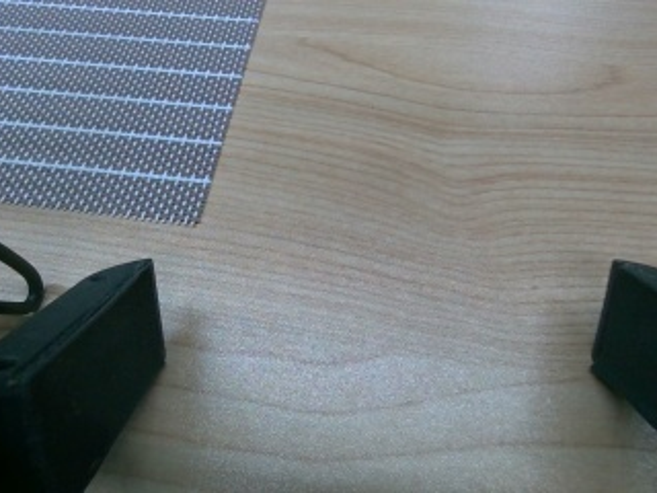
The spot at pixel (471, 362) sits 3.8 inches from the camera.
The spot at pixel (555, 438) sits 3.5 inches from the camera.
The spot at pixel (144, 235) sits 4.4 inches from the camera.
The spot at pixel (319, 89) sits 5.2 inches from the camera.
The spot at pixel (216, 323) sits 4.0 inches from the camera.
